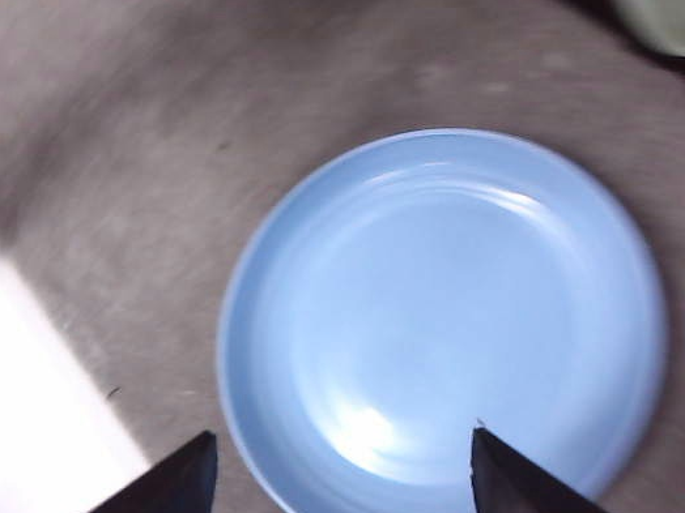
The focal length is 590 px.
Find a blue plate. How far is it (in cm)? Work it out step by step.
Pixel: (449, 281)
Edge pixels: (240, 451), (637, 232)
Size in pixels = √((637 - 240)² + (451 - 232)²) = 453 px
Physical size ≈ 19.8 cm
Distance from the camera = focal length × physical size / size in pixels = 590 × 19.8 / 453 = 25.8 cm
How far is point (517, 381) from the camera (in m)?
0.265
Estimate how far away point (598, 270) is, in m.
0.254
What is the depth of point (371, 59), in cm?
33.5
